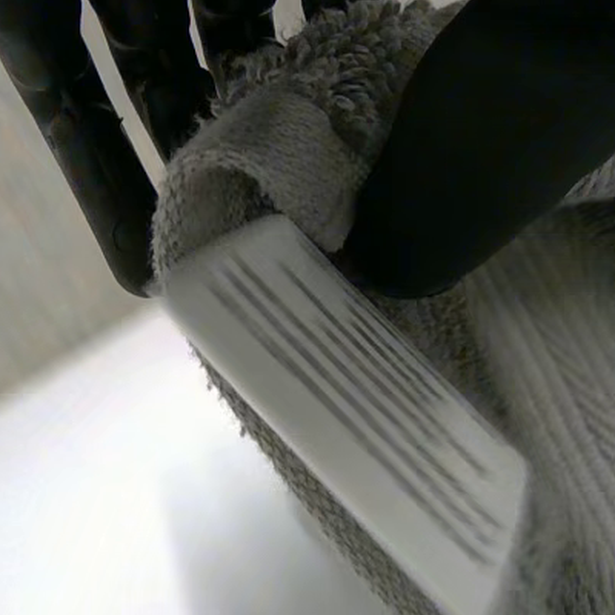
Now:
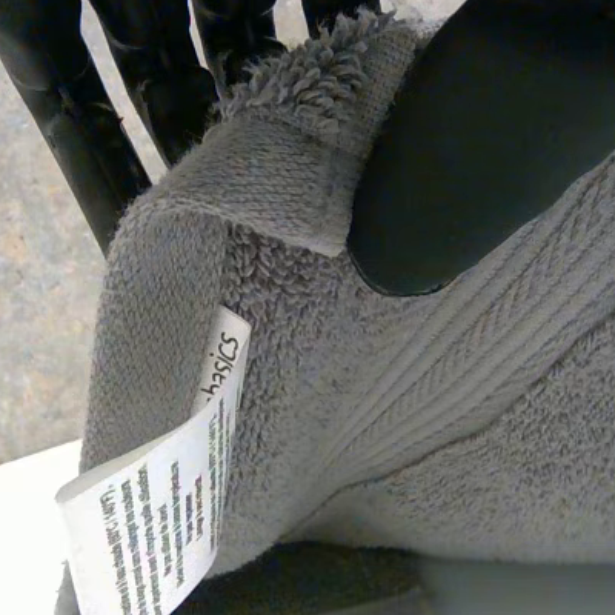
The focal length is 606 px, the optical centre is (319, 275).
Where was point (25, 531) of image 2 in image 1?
[117, 410]
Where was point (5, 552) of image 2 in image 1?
[105, 433]
